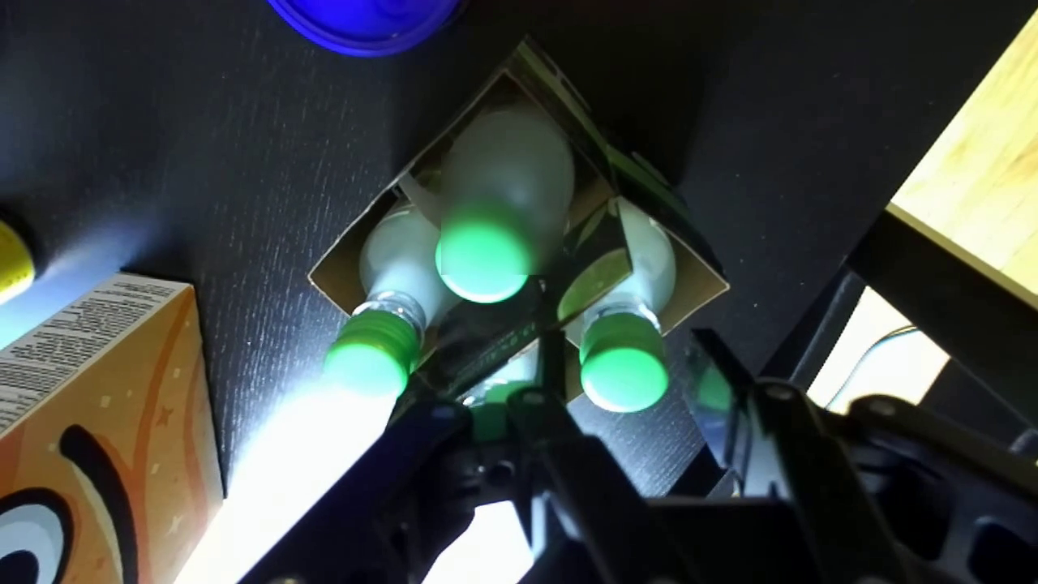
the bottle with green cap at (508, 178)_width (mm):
41
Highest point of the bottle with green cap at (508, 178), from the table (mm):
167
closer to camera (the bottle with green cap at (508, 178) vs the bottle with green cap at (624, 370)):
bottle with green cap at (624, 370)
